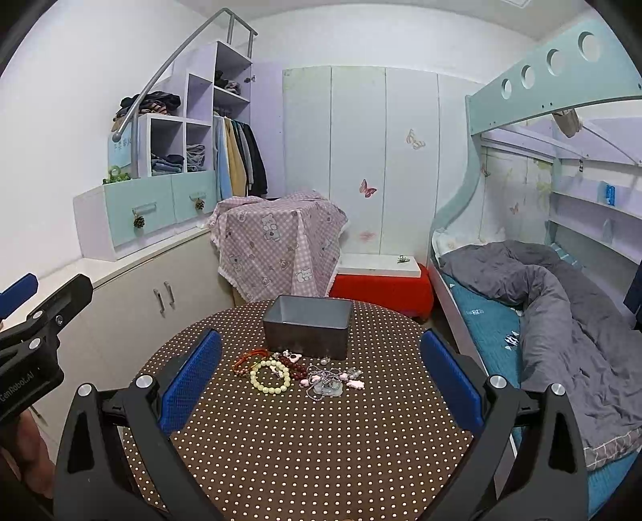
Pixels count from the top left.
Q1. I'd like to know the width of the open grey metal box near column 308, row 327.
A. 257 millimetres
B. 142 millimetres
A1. B

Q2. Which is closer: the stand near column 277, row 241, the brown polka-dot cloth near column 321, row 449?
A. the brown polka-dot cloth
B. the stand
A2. A

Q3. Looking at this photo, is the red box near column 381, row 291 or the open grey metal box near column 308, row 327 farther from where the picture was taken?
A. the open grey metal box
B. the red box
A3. B

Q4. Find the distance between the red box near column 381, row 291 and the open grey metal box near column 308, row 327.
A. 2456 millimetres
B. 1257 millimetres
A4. B

